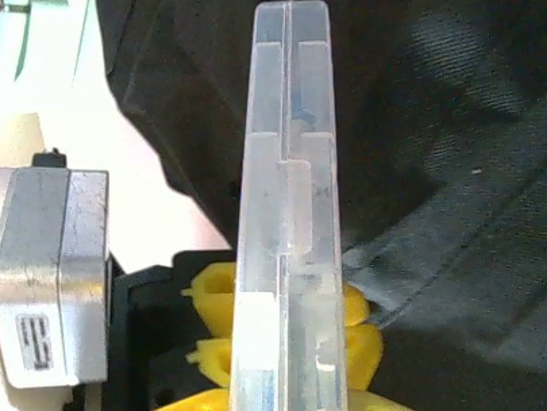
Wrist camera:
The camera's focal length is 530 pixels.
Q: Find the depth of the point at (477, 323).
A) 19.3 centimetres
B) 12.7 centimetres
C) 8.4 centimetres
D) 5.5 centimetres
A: A) 19.3 centimetres
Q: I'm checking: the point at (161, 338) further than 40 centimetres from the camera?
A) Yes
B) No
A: B) No
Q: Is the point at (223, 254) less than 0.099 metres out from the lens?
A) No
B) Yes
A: A) No
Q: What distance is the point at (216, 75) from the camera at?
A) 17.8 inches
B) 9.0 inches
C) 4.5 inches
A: B) 9.0 inches
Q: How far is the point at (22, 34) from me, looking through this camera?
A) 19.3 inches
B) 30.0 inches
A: A) 19.3 inches
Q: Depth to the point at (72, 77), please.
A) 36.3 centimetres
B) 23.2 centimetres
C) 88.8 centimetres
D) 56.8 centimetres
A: D) 56.8 centimetres
